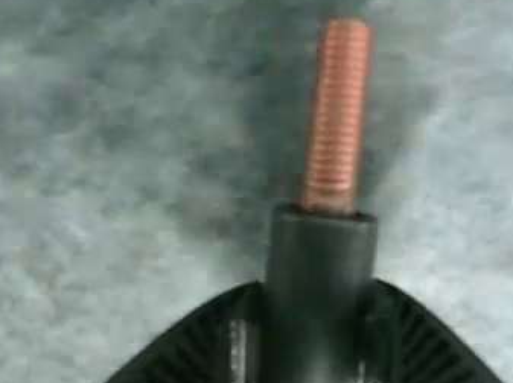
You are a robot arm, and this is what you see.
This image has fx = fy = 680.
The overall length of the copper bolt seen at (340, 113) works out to three centimetres.
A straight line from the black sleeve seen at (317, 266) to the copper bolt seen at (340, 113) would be three centimetres long.
